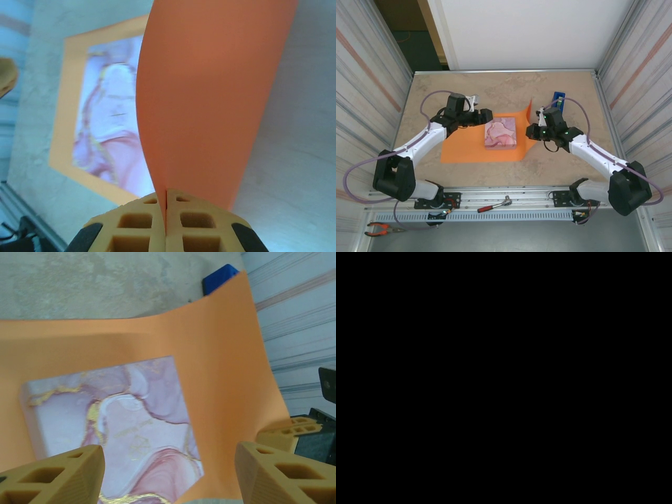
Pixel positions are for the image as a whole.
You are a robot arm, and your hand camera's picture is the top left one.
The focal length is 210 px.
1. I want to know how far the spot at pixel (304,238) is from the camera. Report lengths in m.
0.162 meters
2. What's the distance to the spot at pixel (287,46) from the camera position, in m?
0.182 meters
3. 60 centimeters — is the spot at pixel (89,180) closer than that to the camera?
yep
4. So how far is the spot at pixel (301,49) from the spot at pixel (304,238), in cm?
15.5 centimeters
